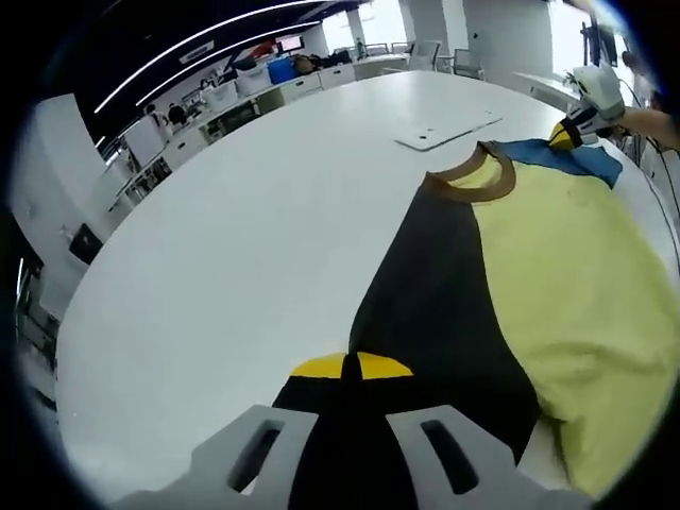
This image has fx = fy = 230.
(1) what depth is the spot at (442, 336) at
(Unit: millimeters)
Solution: 116 millimeters
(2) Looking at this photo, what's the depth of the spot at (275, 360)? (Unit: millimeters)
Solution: 134 millimeters
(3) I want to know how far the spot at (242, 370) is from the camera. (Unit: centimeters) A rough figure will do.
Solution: 13 centimeters
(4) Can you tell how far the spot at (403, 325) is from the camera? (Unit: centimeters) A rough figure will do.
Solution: 13 centimeters
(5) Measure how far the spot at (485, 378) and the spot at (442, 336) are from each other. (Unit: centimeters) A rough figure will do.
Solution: 4 centimeters
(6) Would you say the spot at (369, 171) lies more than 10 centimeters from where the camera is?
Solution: Yes
